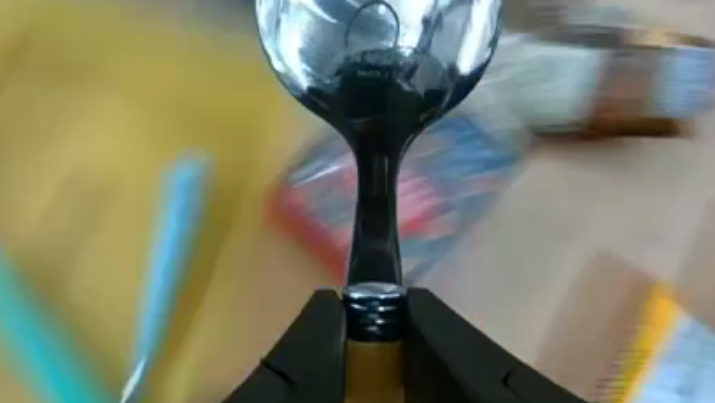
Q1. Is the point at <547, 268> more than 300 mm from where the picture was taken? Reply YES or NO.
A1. NO

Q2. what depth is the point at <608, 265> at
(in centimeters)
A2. The camera is 26.3 cm from the point at <608, 265>.

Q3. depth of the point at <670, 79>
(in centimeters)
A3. Roughly 23.5 cm.

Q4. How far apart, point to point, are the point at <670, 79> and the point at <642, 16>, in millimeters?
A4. Roughly 60 mm in a straight line.

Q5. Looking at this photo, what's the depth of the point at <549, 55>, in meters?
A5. About 0.255 m from the camera.

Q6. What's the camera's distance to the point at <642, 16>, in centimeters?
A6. Around 27.9 cm.

